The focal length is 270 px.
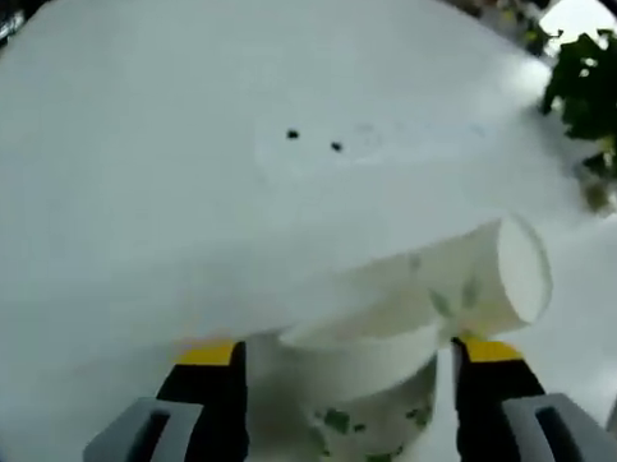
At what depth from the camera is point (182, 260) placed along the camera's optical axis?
144 mm

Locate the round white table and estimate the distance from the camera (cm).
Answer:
[162, 170], 15.9 cm

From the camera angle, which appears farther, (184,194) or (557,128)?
(557,128)

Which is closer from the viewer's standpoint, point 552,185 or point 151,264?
point 151,264

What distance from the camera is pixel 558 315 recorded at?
208 mm

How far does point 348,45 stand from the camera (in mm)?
269

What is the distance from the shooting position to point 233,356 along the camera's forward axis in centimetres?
9.9

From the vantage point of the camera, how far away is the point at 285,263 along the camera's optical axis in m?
0.159

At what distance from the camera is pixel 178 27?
21.7cm

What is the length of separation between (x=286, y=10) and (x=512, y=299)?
0.390m

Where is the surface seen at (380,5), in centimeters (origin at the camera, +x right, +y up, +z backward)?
(11.9, 42.7, -37.1)

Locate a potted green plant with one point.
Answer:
(602, 104)

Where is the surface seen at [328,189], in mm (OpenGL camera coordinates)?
(14, 28, -185)

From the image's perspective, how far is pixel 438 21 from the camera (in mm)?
448

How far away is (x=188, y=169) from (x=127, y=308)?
0.095m

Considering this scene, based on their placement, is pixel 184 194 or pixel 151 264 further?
pixel 184 194

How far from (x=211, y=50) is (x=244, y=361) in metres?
0.262

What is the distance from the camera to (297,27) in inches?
10.24

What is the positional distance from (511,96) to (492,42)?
406 mm
